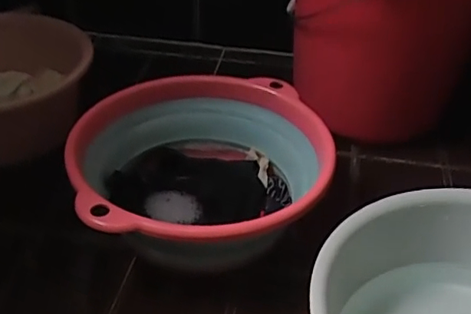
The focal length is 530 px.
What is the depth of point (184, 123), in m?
0.693
